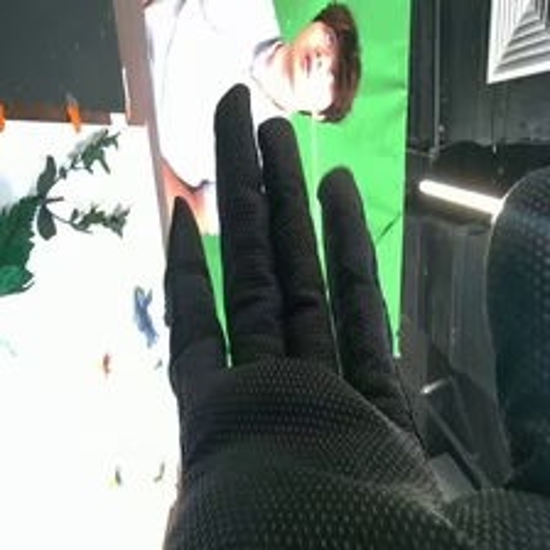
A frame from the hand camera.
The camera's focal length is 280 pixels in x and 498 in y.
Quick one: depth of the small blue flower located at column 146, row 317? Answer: 328 millimetres
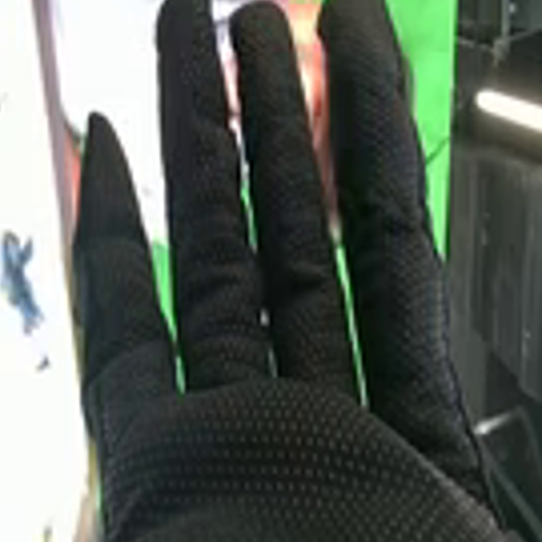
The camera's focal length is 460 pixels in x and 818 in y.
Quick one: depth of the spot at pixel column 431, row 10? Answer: 1568 millimetres
